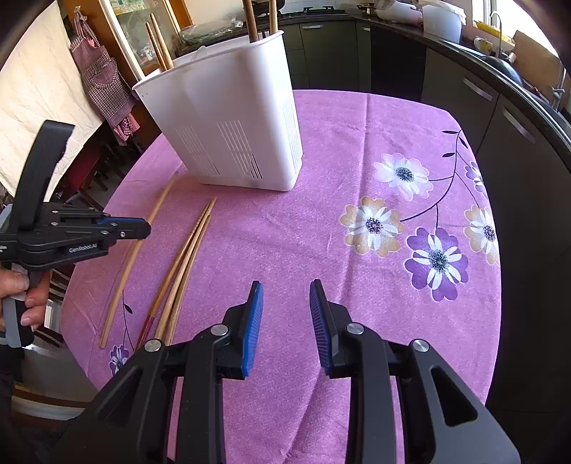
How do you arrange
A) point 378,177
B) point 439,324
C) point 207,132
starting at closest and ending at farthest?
point 439,324 < point 207,132 < point 378,177

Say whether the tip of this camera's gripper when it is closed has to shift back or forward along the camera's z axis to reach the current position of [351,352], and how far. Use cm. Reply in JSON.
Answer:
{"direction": "back", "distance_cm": 5.9}

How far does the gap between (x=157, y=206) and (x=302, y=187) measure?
201mm

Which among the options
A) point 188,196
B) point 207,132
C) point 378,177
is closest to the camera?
point 207,132

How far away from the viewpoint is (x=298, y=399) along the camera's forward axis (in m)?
0.134

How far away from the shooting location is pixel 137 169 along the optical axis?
34.2 centimetres

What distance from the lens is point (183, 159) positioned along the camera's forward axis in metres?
0.227

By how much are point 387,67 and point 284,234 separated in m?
1.252

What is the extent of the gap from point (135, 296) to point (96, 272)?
0.375 ft

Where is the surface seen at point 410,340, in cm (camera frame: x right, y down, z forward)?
(10.1, 8.3, 13.9)

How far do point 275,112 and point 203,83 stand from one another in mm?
61

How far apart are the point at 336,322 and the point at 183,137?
0.211 meters

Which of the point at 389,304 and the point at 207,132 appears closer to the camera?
the point at 389,304

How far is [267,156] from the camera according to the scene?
189mm

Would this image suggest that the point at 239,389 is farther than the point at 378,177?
No

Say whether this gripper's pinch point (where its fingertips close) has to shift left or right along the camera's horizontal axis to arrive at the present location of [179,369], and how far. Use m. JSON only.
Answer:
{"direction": "left", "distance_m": 0.039}

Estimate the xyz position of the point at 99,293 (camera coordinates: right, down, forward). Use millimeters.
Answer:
(-257, 81, 218)

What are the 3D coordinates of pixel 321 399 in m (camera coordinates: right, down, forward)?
(0.029, 0.125, 0.131)

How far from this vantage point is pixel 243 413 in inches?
5.24

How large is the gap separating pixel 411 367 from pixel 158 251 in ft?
0.854

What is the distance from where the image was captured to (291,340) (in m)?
0.160

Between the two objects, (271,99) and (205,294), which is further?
(205,294)

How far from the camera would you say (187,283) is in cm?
20.2

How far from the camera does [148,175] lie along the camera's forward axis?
0.318m

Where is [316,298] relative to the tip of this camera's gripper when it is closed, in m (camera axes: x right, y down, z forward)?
(0.015, -0.006, -0.026)

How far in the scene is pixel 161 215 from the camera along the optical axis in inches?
10.17

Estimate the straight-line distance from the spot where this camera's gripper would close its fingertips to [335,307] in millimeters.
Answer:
40
